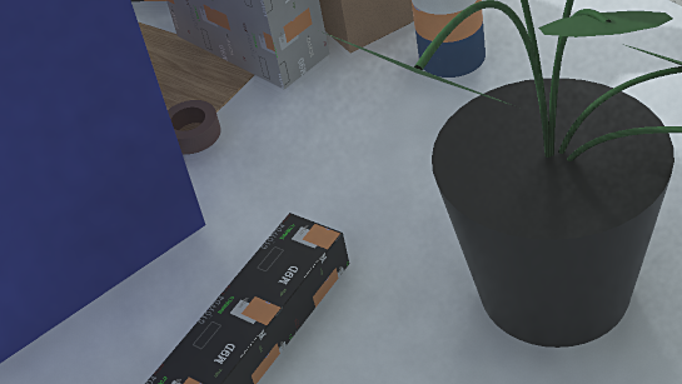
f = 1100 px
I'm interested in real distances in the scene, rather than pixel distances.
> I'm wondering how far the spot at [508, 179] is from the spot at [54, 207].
It's about 32.6 cm.
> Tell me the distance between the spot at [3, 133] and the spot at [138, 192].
Just about 13.5 cm.
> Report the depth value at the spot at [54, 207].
Looks like 79.0 cm.
